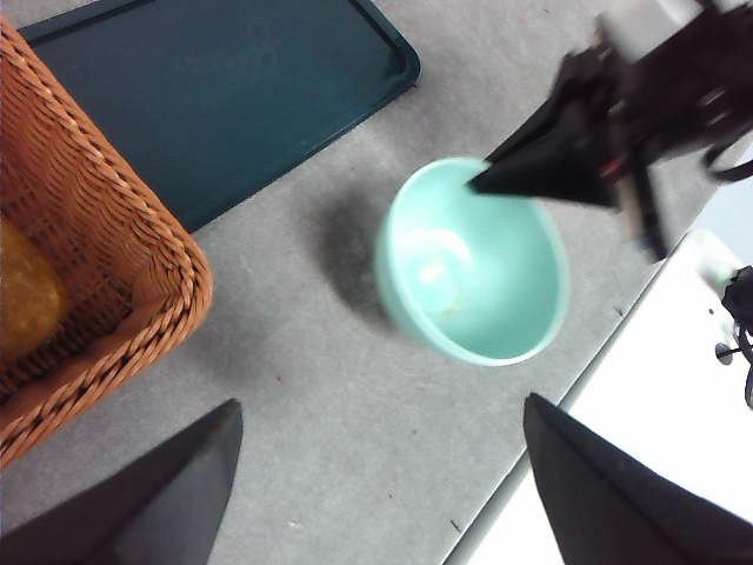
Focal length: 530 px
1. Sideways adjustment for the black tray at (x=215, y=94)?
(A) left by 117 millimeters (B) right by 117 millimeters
(A)
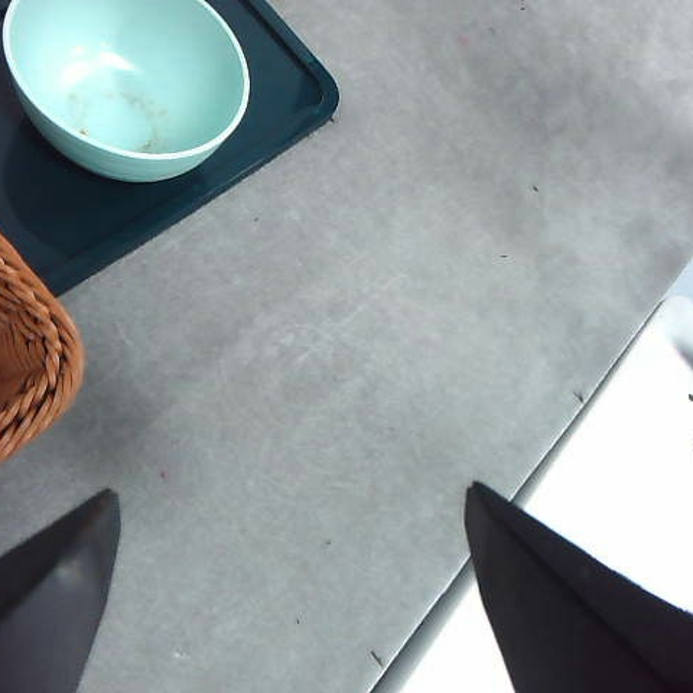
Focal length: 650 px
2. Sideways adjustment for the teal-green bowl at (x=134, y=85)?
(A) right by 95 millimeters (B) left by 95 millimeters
(B)
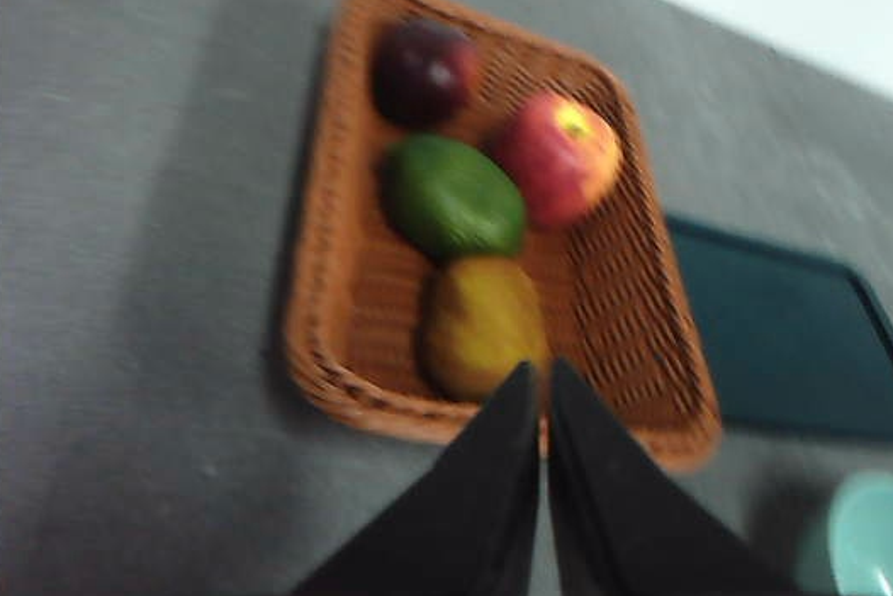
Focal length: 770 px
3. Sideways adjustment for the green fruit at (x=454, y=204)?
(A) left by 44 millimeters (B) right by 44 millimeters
(A)
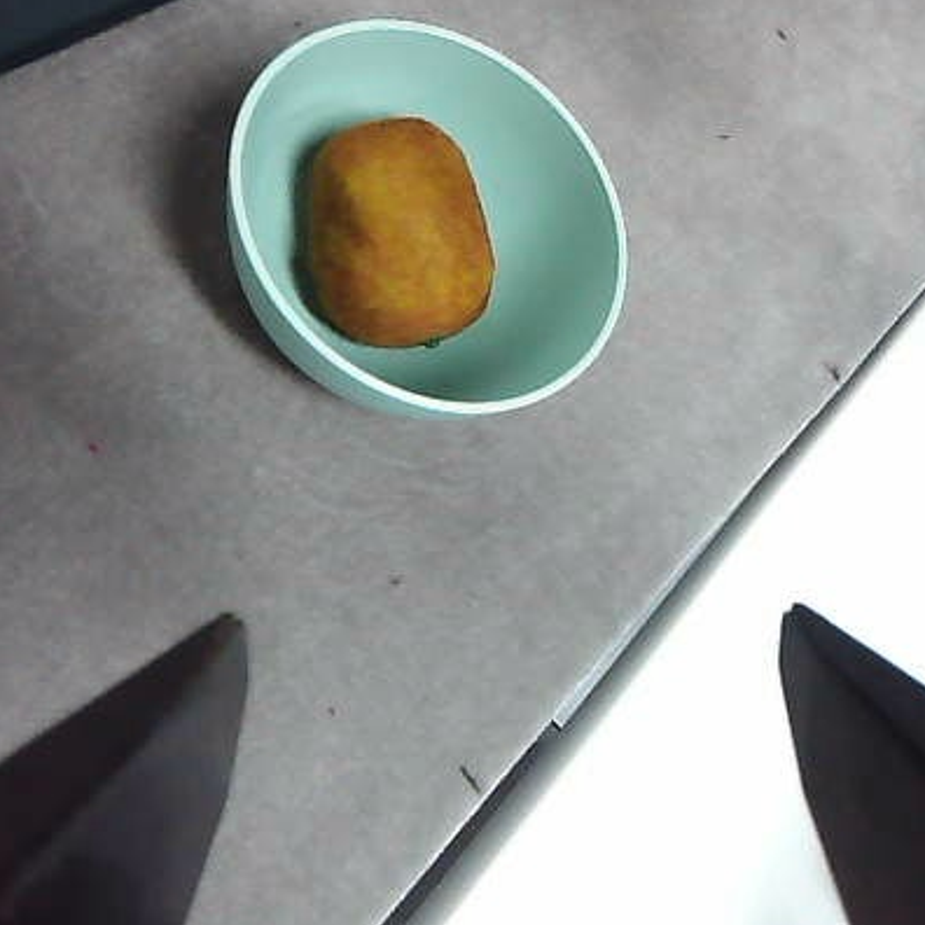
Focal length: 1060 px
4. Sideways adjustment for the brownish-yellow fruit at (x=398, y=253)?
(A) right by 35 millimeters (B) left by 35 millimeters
(B)
